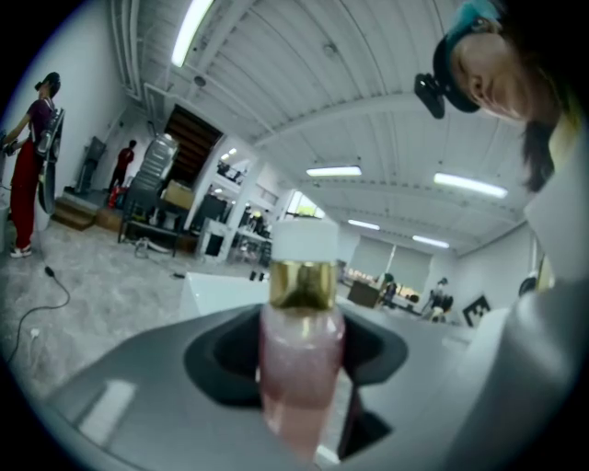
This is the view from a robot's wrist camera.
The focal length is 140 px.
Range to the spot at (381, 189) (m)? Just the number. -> 2.66
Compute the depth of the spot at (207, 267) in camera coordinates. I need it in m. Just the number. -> 2.21
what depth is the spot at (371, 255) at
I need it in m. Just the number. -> 5.89
